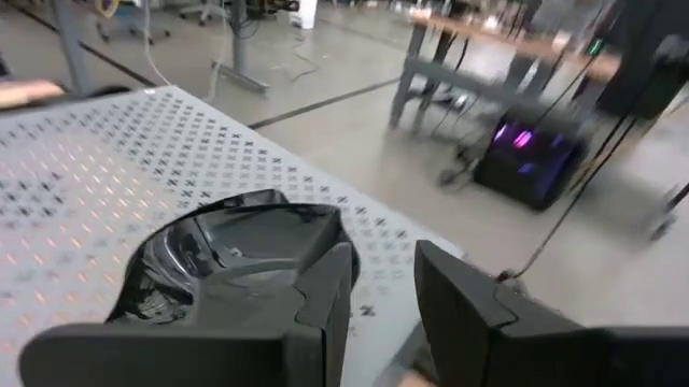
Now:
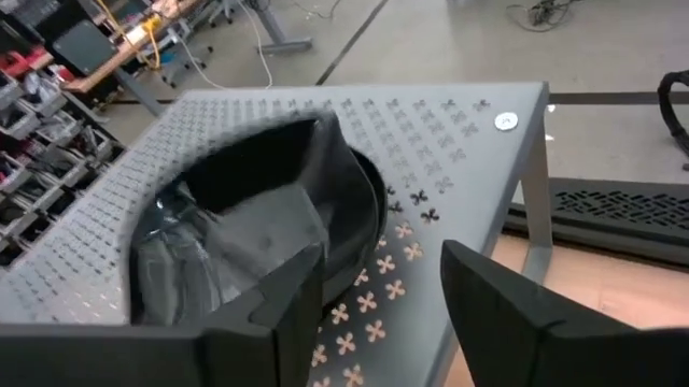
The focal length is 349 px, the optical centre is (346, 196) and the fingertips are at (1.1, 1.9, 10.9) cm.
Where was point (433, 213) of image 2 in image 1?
[371, 309]
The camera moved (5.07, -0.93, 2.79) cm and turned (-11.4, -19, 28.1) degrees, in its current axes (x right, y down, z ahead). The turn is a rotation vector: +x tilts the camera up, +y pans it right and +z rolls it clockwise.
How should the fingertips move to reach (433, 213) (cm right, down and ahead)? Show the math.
In image 1: (371, 309)
Lens distortion: small
With the camera's turn undone = (371, 309) rotated by (11.4, 19, -28.1) degrees = (525, 190)
Shift in x = 525 - 433 = 92 px
Pixels from centre = 525 - 346 = 179 px
Depth = (focal length · move right - pixels from centre · move ahead) / shift = (349 · 5.07 - 179 · 2.79) / 92 = (1769.43 - 499.41) / 92 = 1270.02 / 92 = 13.8 cm
Right of the camera = (x - centre x) · depth / focal length = (433 - 346) · 13.8 / 349 = 3.4 cm
Down from the camera = (y - centre y) · depth / focal length = (213 - 196) · 13.8 / 349 = 0.7 cm
Offset = (right, down, depth) - fingertips = (3.4, 0.7, 13.8) - (1.1, 1.9, 10.9) = (2.3, -1.2, 2.9) cm
Between the fingers? no
